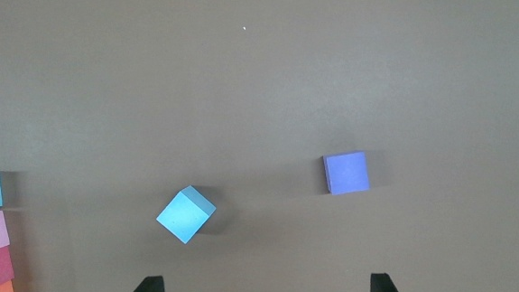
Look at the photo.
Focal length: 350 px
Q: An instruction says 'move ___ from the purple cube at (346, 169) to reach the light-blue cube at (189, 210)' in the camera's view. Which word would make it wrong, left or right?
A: Right
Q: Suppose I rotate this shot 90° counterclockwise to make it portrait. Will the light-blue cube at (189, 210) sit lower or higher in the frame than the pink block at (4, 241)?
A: Higher
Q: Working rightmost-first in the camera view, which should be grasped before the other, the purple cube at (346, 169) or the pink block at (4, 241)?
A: The purple cube
